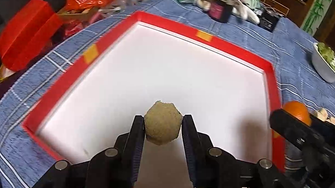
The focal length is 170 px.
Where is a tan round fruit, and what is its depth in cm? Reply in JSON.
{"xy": [162, 123], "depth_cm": 11.0}
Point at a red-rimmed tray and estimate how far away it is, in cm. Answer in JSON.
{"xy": [160, 18], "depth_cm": 28.8}
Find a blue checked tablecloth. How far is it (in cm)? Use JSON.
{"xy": [266, 33], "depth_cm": 38.0}
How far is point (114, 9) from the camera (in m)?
0.752
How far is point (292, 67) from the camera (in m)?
0.305
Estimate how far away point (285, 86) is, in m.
0.261
